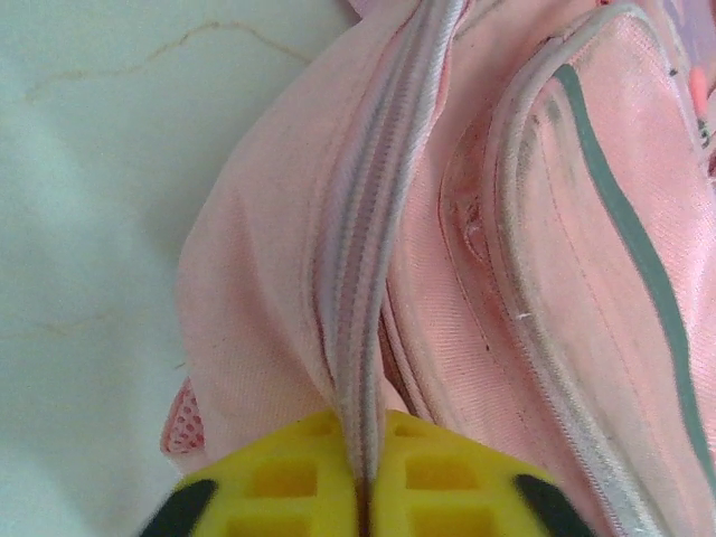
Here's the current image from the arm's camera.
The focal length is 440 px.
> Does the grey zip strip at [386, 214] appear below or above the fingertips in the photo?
above
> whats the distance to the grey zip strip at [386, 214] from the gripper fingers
approx. 5.0 cm
